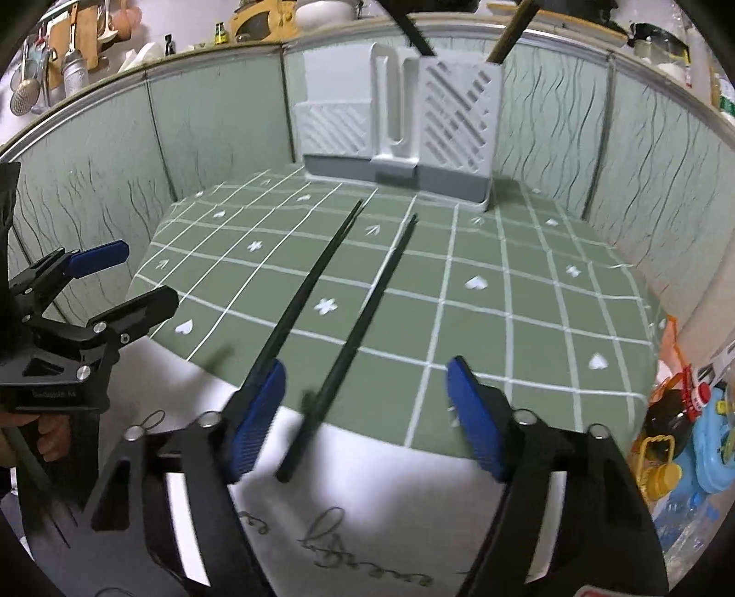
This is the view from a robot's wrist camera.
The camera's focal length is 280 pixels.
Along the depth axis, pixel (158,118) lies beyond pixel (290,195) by 5 in.
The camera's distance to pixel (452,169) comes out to 10 in.
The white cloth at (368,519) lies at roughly 4 in from the camera.
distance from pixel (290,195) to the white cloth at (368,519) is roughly 13 in
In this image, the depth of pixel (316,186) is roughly 13 in.
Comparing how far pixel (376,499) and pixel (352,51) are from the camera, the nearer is pixel (376,499).
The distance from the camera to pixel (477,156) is 10 in.
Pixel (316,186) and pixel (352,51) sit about 7 in from each other.
